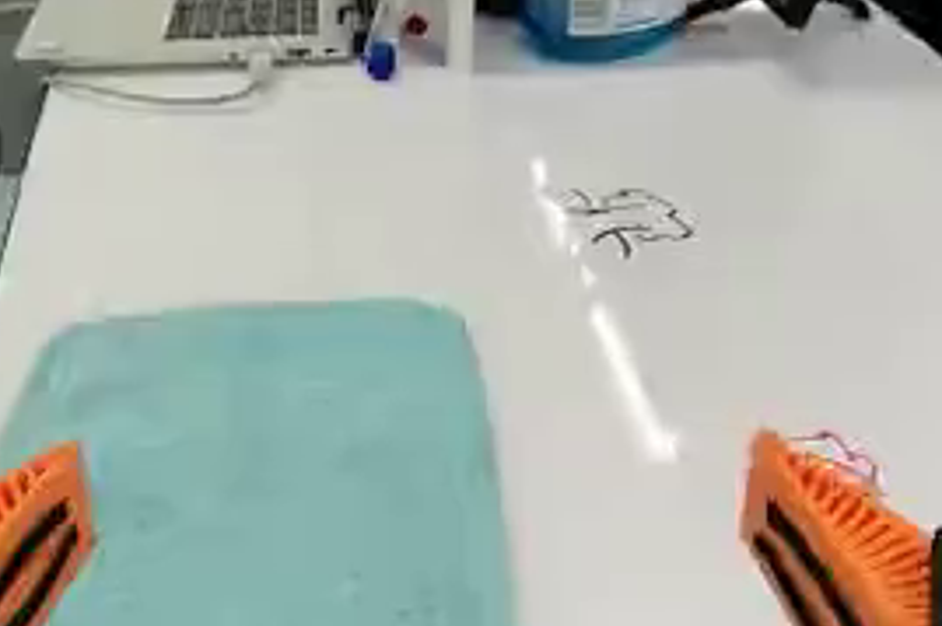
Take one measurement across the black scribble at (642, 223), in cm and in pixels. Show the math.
Physical size: about 6.6 cm
Edges: (572, 223), (695, 223)
Size in pixels = 695 - 572 = 123 px
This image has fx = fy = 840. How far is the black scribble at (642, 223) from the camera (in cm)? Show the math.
Depth = focal length * physical size / size in pixels = 840 * 6.6 / 123 = 45.1 cm
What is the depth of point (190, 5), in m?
0.597
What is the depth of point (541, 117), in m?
0.522
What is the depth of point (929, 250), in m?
0.432
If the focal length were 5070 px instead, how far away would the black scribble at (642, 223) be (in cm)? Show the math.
Depth = focal length * physical size / size in pixels = 5070 * 6.6 / 123 = 272.0 cm
